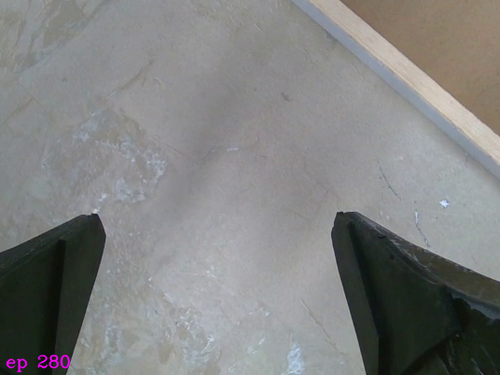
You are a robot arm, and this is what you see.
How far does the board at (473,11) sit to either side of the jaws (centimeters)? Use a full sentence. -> To be in line with the board at (473,11), the fingertips should slide 17.4 cm to the right.
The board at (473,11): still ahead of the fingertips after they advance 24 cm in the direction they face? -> no
